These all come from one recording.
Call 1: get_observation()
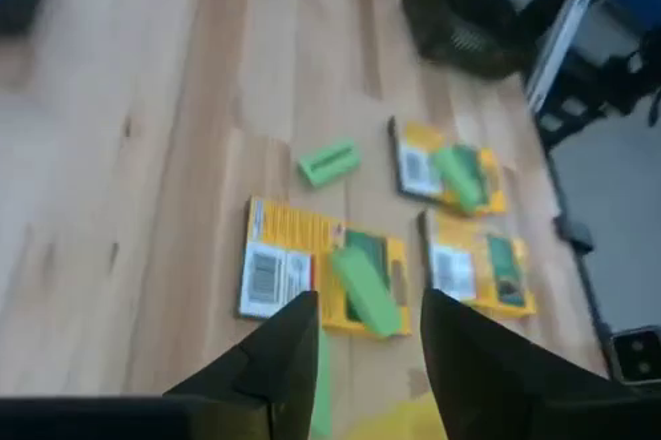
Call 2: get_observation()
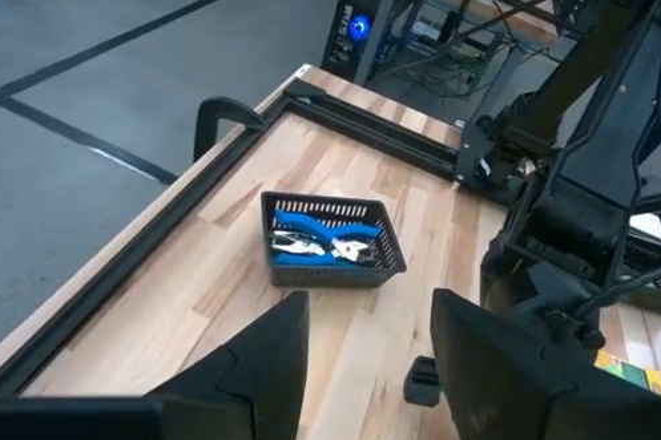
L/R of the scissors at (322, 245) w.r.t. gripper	left
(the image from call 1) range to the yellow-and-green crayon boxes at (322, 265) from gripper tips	15.7 cm
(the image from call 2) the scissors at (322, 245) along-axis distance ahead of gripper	37.6 cm
